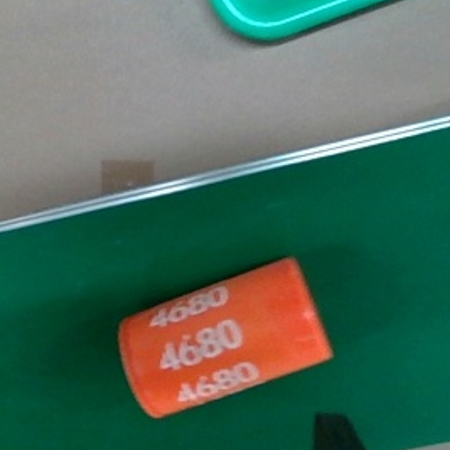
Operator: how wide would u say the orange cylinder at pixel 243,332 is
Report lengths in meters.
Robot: ~0.034 meters
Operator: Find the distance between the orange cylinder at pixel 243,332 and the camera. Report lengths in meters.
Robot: ~0.202 meters
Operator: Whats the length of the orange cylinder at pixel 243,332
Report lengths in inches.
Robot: ~2.5 inches
